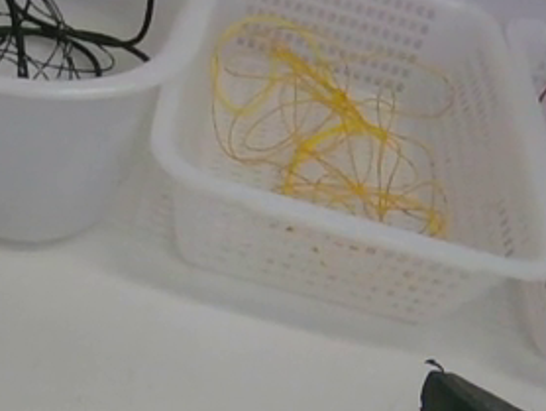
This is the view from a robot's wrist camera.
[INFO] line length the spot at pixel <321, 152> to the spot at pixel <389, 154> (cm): 6.7
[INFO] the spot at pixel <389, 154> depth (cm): 69.4
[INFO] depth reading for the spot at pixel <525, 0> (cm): 74.2
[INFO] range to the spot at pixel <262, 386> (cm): 47.6
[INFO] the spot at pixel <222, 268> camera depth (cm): 52.2
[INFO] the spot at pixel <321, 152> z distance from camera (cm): 66.6
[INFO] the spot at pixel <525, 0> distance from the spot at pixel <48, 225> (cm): 48.9
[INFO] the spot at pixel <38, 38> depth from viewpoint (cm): 66.9
